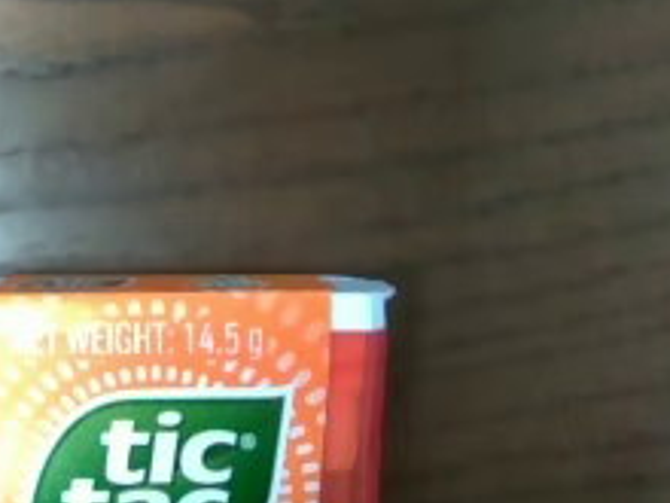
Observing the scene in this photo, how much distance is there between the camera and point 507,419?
0.348 ft

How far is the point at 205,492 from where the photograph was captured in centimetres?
7.9

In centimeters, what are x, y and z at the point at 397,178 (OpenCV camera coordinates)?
(0.6, -0.7, 10.2)

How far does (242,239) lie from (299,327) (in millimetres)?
21

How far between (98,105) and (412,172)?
0.105 ft

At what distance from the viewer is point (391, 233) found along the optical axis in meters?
0.102

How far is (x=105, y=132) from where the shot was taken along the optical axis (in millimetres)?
95

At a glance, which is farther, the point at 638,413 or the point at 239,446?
the point at 638,413

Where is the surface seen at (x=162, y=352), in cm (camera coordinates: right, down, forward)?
(-1.4, 0.8, 7.8)

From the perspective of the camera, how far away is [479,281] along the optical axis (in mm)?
105

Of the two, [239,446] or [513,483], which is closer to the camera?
[239,446]

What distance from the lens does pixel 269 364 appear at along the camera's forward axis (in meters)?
0.080

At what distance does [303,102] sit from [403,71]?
1.1 centimetres

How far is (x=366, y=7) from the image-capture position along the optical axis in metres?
0.100

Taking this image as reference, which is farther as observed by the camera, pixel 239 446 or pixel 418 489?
pixel 418 489

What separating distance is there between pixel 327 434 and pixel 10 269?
36mm

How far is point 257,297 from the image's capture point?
0.262 feet

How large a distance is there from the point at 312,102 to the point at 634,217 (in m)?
0.035

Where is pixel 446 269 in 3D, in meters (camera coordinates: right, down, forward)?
(0.011, 0.002, 0.104)

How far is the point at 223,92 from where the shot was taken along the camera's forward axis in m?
0.098

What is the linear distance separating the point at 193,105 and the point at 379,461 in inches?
1.51
